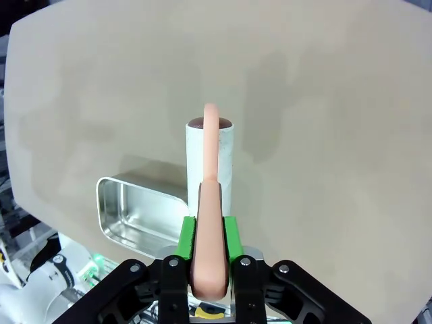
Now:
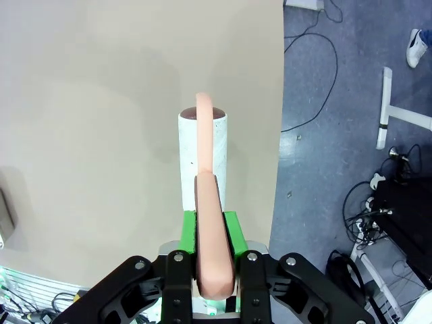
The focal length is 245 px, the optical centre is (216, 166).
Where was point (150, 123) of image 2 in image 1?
[413, 176]
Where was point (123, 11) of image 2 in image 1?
[413, 65]
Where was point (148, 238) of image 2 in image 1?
[361, 273]
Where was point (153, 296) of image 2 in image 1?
on the gripper
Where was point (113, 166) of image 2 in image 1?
[368, 205]
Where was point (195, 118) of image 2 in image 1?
moved
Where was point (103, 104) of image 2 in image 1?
[382, 147]
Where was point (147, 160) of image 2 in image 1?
[398, 206]
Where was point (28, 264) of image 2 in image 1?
hidden
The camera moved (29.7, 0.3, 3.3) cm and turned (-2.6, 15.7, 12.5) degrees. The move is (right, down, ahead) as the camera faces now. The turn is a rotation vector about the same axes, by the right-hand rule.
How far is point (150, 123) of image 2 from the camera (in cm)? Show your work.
Same point in image 1: (413, 176)
Lens distortion: too large to triangulate
Depth by eye ≈ 32.5 cm
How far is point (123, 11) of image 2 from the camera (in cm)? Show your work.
Same point in image 1: (413, 65)
Lens distortion: too large to triangulate
Depth by eye ≈ 27.1 cm
